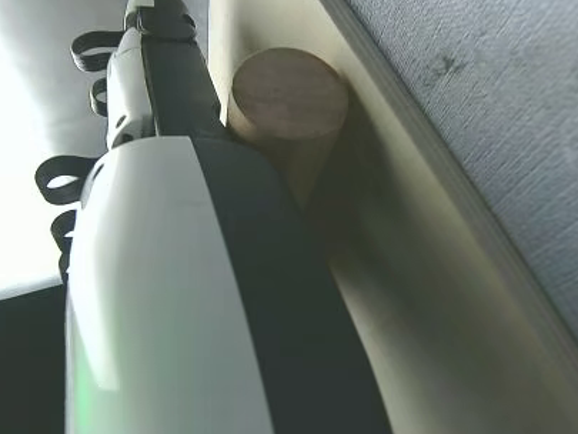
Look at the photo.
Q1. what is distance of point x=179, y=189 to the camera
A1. Approximately 70 millimetres.

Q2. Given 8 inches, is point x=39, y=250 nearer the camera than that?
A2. no

